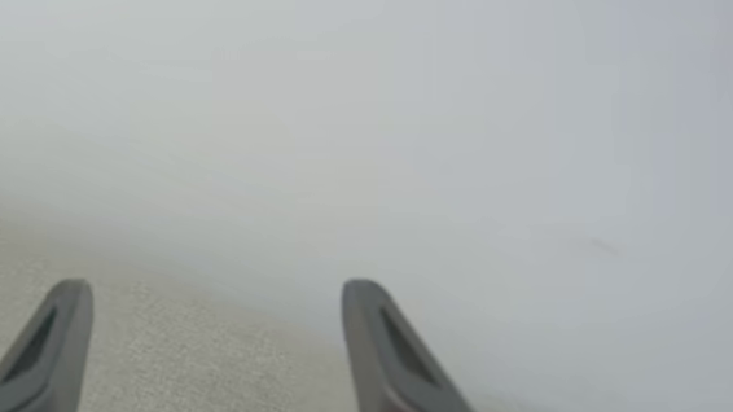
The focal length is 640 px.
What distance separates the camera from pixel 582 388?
0.645 m

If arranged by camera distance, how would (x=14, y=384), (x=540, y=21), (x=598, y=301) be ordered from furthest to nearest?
(x=598, y=301) > (x=540, y=21) > (x=14, y=384)

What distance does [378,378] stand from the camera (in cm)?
8.6

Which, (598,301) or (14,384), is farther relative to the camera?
(598,301)

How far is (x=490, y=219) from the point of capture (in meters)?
0.588

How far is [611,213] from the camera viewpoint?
22.63 inches

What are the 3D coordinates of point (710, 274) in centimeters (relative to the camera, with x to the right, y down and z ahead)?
(27.3, 5.8, 58.7)

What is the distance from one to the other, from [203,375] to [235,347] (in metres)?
0.042

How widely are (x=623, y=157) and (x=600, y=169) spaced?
0.018m

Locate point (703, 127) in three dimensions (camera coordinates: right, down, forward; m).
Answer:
(0.242, -0.056, 0.542)

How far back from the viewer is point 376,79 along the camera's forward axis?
0.547m

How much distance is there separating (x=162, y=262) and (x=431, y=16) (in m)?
0.346

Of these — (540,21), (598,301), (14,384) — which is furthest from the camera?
(598,301)

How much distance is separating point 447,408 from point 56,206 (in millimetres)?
645

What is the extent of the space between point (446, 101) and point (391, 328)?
1.538ft

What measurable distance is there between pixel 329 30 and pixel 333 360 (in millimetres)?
266

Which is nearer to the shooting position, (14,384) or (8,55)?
(14,384)

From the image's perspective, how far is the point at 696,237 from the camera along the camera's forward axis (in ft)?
1.890

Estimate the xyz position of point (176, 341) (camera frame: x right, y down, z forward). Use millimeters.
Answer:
(-120, 86, 389)

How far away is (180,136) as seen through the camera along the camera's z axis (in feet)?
1.913

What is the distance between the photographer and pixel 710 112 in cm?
53.7

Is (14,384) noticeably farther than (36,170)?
No

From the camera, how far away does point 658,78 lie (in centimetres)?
53.0
